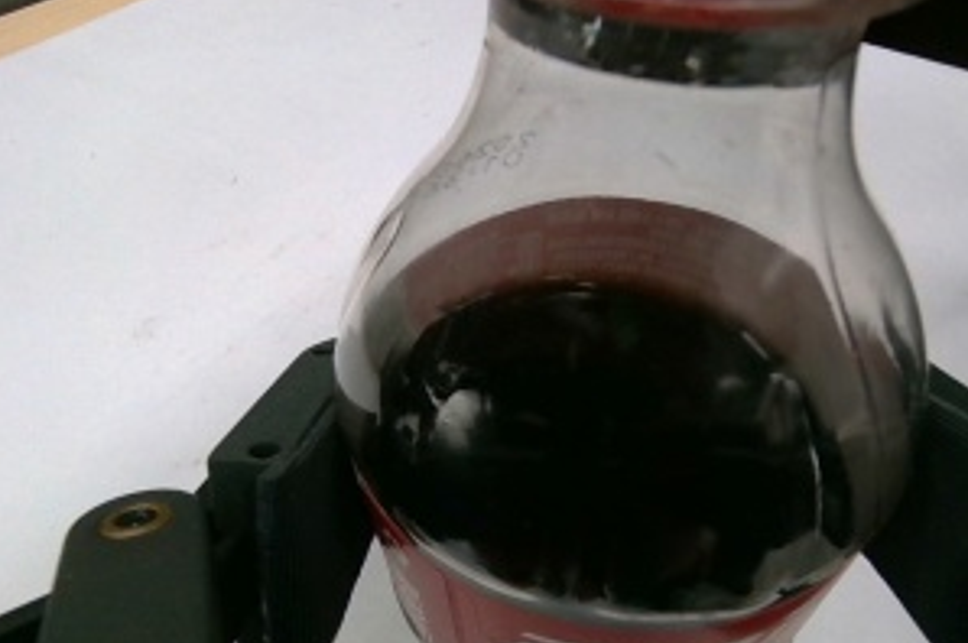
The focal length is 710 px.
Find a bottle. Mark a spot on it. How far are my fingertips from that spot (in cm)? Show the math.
Where the fingertips would meet: at (615, 386), depth ≈ 11.2 cm
Bottle: at (631, 352), depth ≈ 6.7 cm
Ahead = object depth - fingertip depth = 6.7 - 11.2 = -4.5 cm
Right of the fingertips ≈ -0.2 cm
Down from the fingertips ≈ -0.4 cm
Distance = √(ahead² + right² + down²) = √((-4.5)² + (-0.2)² + (-0.4)²) = 4.5 cm
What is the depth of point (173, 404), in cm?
23.4
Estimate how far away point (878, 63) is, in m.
0.40
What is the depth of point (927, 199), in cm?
32.3
